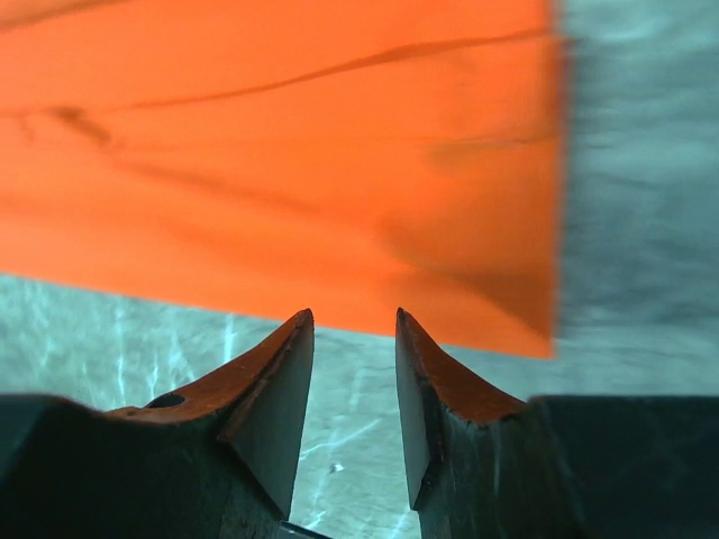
which one closer to camera, the surface at 549,198 or the surface at 427,464? the surface at 427,464
which one closer to camera, the surface at 543,43 or the surface at 16,280? the surface at 543,43
which one closer to camera, the surface at 32,220 or the surface at 679,225? the surface at 679,225
How far does the camera sit from the surface at 702,234 (mm)? 130mm
Give the 3D distance separating the surface at 427,464 and the surface at 543,43. Answer in mm. 114mm
